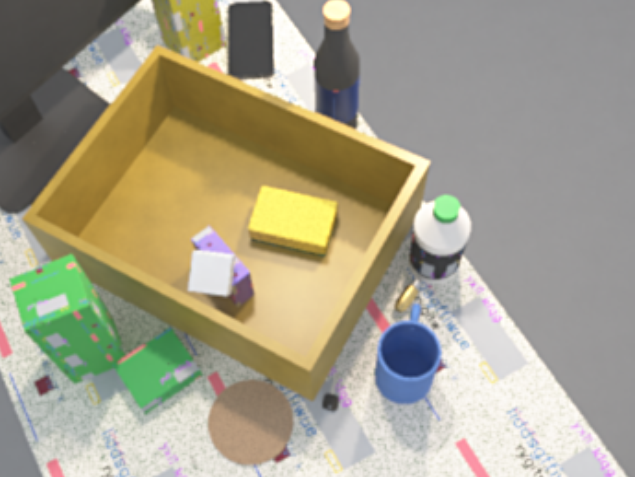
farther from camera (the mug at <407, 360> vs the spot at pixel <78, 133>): the spot at pixel <78, 133>
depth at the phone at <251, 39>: 1251 mm
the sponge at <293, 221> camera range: 1077 mm
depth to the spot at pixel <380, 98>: 2199 mm
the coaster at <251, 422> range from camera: 991 mm
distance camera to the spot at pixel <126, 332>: 1051 mm
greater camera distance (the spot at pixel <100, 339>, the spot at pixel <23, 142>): the spot at pixel <23, 142>
